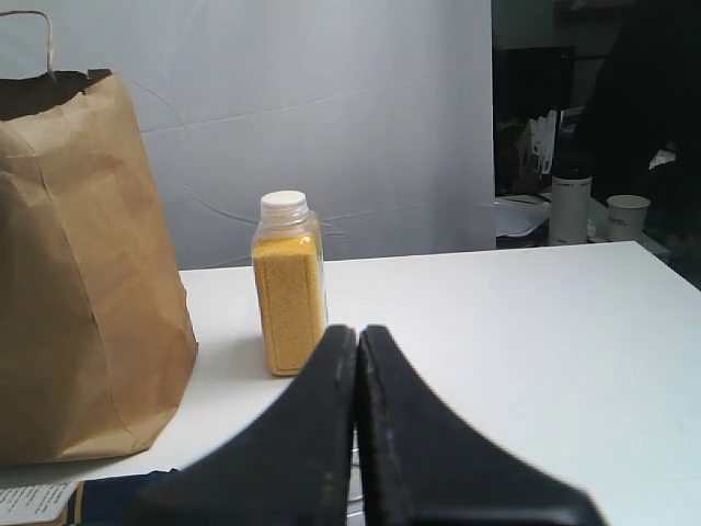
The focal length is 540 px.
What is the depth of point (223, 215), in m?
0.937
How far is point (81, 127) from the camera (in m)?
0.350
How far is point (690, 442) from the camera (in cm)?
39.1
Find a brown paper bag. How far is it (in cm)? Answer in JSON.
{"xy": [99, 345], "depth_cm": 36.5}
